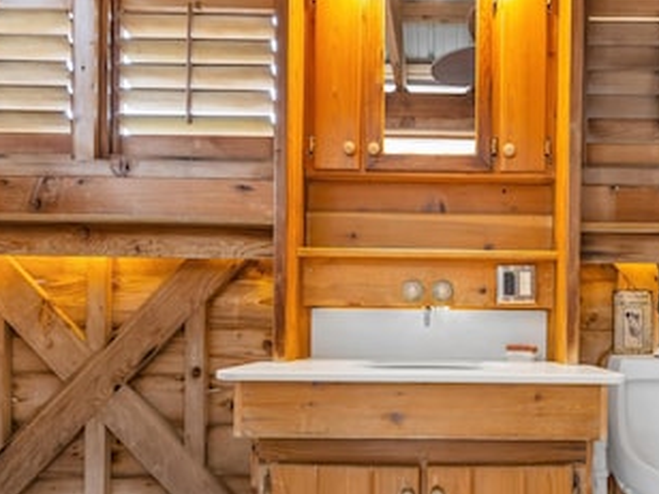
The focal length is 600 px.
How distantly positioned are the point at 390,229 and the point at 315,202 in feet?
1.07

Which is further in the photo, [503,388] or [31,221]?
[31,221]

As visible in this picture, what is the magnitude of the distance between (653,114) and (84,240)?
2303mm

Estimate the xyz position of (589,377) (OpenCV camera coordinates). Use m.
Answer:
(0.76, 0.38, 1.62)

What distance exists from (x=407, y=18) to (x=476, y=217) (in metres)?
0.80

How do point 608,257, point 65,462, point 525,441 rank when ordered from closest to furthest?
1. point 525,441
2. point 608,257
3. point 65,462

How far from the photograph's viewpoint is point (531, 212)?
7.73 feet

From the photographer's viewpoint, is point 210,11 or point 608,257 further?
point 210,11

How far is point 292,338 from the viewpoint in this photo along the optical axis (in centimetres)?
227

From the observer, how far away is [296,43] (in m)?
2.39

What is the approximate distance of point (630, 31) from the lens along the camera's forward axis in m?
2.38

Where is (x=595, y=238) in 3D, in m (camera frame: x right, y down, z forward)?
(1.03, -0.04, 2.18)

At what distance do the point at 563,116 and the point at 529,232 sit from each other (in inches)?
18.0

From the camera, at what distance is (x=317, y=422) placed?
1.77 m

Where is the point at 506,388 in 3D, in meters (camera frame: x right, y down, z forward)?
(0.53, 0.42, 1.68)

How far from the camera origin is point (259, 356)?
100 inches

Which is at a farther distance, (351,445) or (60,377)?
(60,377)

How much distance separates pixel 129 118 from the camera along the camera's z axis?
107 inches

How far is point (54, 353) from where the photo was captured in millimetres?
2650

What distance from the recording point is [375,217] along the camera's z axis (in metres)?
2.47

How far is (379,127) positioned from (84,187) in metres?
1.22

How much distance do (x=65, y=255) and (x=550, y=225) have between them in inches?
74.7

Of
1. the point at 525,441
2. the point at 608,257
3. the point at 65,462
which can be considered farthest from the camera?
the point at 65,462
